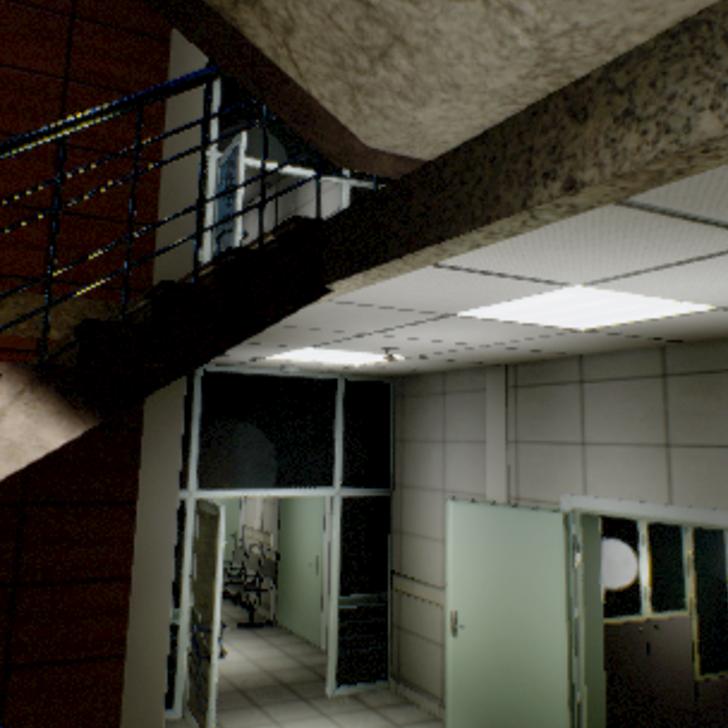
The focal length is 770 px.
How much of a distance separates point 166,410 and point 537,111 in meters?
4.10

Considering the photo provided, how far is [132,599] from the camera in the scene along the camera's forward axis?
5369 mm

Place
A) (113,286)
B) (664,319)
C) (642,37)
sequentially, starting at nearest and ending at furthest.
(642,37)
(664,319)
(113,286)

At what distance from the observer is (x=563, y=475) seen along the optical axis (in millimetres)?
6398

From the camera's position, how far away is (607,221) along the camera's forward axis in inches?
98.1

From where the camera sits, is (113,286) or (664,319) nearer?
(664,319)

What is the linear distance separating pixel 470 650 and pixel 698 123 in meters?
6.19

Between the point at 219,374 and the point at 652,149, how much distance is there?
21.4ft

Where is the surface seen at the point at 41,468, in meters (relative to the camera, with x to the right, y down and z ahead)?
(-2.16, 0.67, 5.16)

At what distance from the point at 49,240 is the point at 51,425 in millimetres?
3001

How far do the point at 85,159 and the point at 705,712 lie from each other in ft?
22.6

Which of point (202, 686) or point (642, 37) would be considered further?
point (202, 686)

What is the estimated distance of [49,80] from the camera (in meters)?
5.32

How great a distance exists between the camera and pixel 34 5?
5301mm

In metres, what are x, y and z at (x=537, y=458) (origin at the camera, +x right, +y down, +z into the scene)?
(1.47, 0.77, 6.68)

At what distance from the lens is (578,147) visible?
1933mm

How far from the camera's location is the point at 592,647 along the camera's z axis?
6.16 meters

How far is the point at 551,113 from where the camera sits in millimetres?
2027

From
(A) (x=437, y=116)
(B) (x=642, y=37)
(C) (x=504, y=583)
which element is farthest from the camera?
(C) (x=504, y=583)

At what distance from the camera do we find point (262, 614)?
11.8 metres

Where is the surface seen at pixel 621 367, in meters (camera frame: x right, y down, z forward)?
(1.95, 0.00, 5.91)

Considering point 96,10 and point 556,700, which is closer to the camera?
point 96,10

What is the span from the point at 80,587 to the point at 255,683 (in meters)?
3.84
